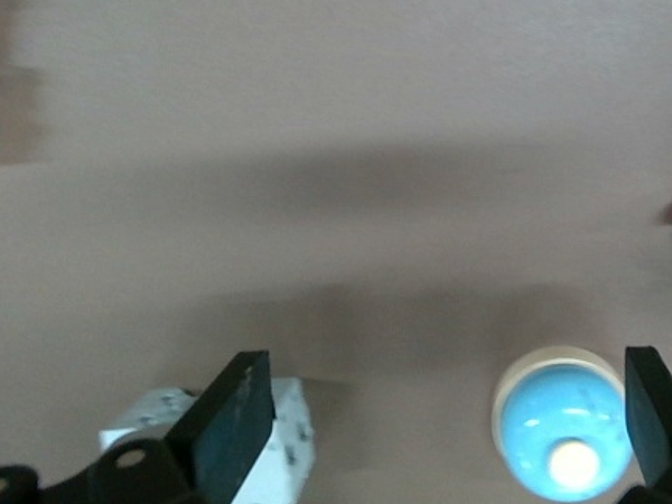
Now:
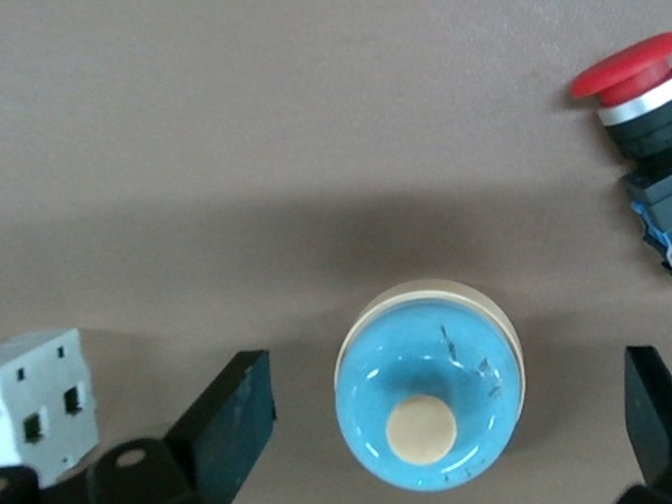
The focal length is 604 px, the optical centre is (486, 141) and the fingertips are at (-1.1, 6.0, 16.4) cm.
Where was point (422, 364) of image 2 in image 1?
[569, 417]
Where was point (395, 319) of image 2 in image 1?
[545, 382]
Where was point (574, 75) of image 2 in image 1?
out of view
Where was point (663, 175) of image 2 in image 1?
out of view
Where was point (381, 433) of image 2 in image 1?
[541, 464]
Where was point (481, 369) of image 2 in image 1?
[611, 419]
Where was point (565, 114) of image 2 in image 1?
[664, 227]
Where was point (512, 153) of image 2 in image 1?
[622, 255]
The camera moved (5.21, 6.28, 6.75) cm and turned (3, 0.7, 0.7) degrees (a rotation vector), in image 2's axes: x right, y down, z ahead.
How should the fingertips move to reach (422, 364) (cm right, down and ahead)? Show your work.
Same point in image 1: (569, 417)
Lens distortion: small
Without the rotation = (569, 417) rotated by (-3, -0.7, -0.7) degrees = (567, 455)
Shift in x = 567 - 422 = 145 px
Pixels from centre = 567 - 486 = 81 px
Depth = (focal length × move right - pixels from centre × move ahead) / shift = (604 × 5.21 - 81 × 6.75) / 145 = (3146.84 - 546.75) / 145 = 2600.09 / 145 = 17.9 cm
Right of the camera = (x - centre x) × depth / focal length = (422 - 486) × 17.9 / 604 = -1.9 cm
Down from the camera = (y - centre y) × depth / focal length = (364 - 141) × 17.9 / 604 = 6.6 cm
Offset = (right, down, depth) - fingertips = (-1.9, 6.6, 17.9) - (-1.1, 6.0, 16.4) = (-0.8, 0.6, 1.5) cm
Would the fingertips close on that exact spot? maybe
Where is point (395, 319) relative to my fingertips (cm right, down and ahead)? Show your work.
Same point in image 1: (545, 382)
Lens distortion: small
Without the rotation = (545, 382) rotated by (-3, -0.7, -0.7) degrees = (542, 418)
Shift in x = 542 - 395 = 147 px
Pixels from centre = 542 - 486 = 56 px
Depth = (focal length × move right - pixels from centre × move ahead) / shift = (604 × 5.21 - 56 × 6.75) / 147 = (3146.84 - 378) / 147 = 2768.84 / 147 = 18.8 cm
Right of the camera = (x - centre x) × depth / focal length = (395 - 486) × 18.8 / 604 = -2.8 cm
Down from the camera = (y - centre y) × depth / focal length = (319 - 141) × 18.8 / 604 = 5.5 cm
Offset = (right, down, depth) - fingertips = (-2.8, 5.5, 18.8) - (-1.1, 6.0, 16.4) = (-1.7, -0.5, 2.4) cm
Would the fingertips close on that exact spot? no
